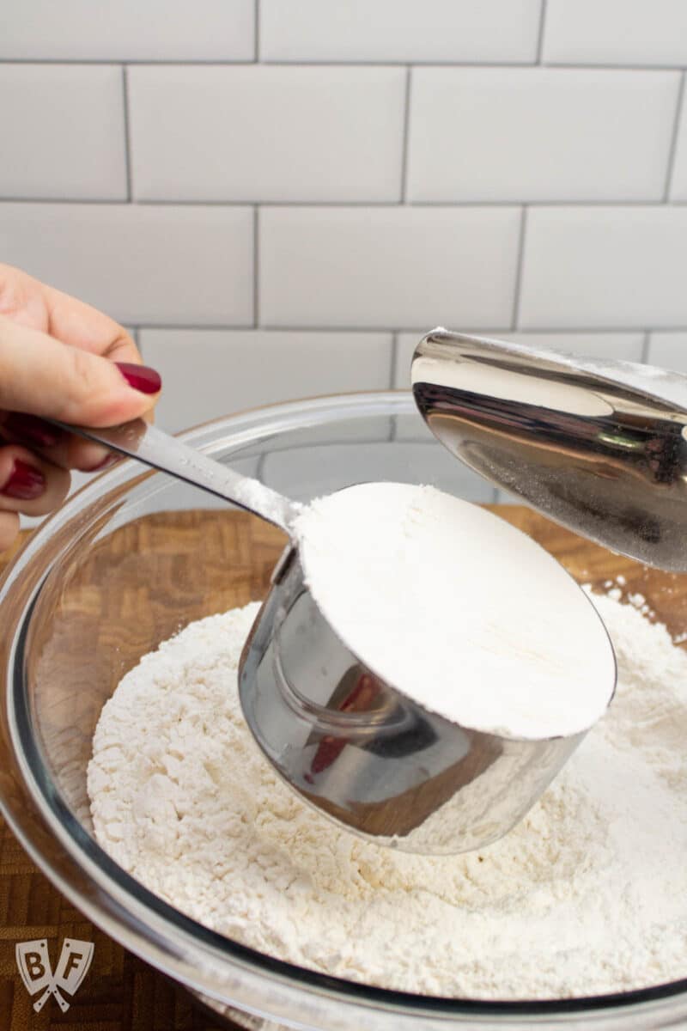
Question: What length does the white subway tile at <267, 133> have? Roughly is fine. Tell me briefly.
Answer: 0.15 m.

